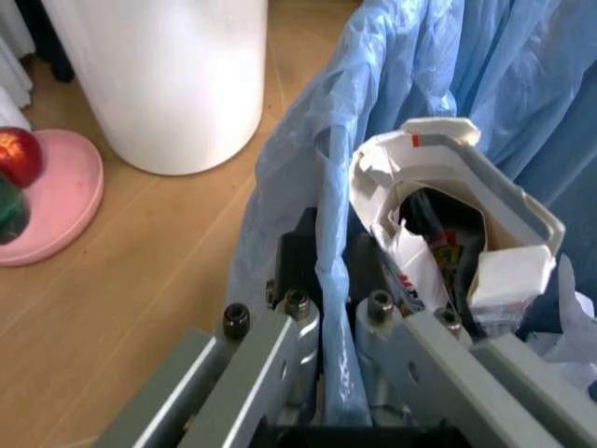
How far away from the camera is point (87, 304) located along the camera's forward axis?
1.522 ft

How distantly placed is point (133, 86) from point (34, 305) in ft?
0.957

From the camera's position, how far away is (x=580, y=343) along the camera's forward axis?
0.151 m

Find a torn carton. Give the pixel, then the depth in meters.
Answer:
(448, 176), 0.145 meters

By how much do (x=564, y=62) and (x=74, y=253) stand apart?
2.028 feet

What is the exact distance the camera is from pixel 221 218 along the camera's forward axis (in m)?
0.557

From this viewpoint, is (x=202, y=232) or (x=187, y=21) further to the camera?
(x=202, y=232)

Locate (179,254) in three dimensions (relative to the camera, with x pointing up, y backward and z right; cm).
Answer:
(-3.7, -51.7, -19.9)

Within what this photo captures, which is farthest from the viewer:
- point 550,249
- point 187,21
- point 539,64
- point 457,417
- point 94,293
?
point 94,293

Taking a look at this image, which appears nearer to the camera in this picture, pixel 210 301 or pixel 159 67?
pixel 159 67

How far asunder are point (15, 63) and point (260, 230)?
0.731 meters

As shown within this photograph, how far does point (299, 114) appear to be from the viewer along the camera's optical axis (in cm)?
12.3

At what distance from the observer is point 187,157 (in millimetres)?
551

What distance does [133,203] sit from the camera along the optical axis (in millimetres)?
549

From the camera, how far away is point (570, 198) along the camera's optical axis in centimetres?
18.0

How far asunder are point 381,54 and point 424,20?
0.041 metres

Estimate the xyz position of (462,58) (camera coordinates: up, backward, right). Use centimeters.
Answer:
(7.0, -16.9, 9.3)

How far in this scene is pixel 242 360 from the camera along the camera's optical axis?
7.3 centimetres

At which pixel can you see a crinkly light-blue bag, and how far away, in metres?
[409, 65], 0.147 metres
